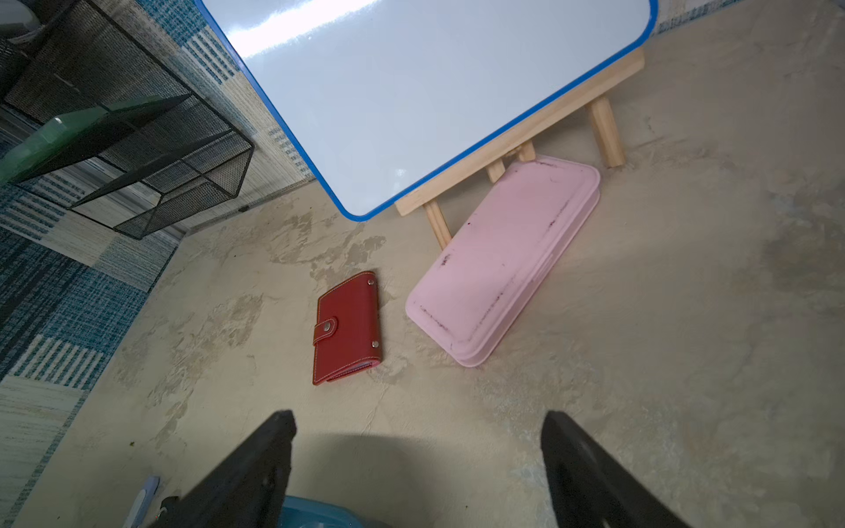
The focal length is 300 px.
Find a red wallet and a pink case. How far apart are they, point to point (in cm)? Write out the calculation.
Red wallet: at (347, 338), depth ~ 31.5 cm
Pink case: at (473, 292), depth ~ 25.8 cm
Difference across the image ~ 13.3 cm
Depth difference = 31.5 - 25.8 = 5.7 cm
Distance = sqrt(difference across the image**2 + depth difference**2) = sqrt(13.3**2 + 5.7**2) = 14.5 cm
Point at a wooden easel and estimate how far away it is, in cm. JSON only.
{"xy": [588, 94], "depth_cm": 23.8}
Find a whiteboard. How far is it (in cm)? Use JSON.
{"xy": [388, 85], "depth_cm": 24.4}
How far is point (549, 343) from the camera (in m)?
0.24
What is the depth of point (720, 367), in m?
0.19
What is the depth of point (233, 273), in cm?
54.5
